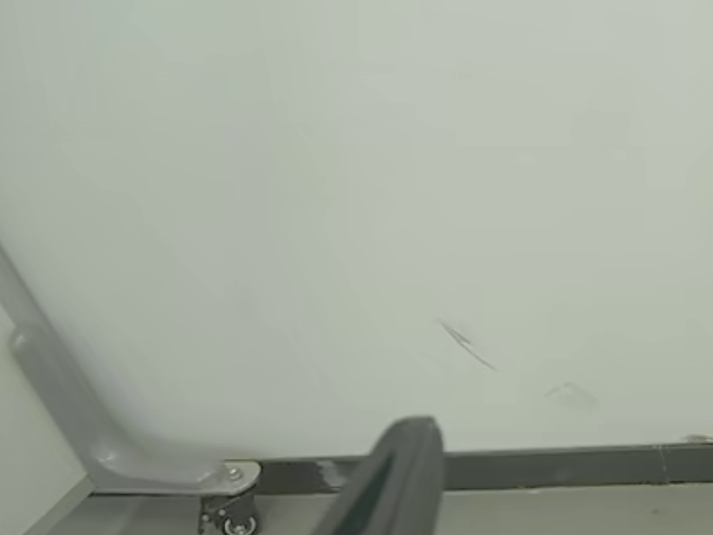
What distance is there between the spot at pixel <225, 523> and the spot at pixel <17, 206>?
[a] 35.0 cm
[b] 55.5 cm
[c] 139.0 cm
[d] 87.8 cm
[a]

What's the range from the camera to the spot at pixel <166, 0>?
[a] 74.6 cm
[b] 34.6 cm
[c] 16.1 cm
[a]

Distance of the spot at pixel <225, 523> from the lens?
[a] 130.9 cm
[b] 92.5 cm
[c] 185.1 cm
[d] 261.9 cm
[b]

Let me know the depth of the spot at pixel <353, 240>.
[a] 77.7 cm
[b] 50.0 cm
[a]

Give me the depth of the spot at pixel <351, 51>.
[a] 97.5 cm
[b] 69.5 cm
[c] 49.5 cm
[b]

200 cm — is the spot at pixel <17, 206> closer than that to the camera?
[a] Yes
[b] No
[a]

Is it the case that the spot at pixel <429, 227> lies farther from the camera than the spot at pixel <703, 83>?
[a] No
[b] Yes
[b]

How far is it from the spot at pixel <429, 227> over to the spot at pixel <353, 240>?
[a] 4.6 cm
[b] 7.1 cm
[b]

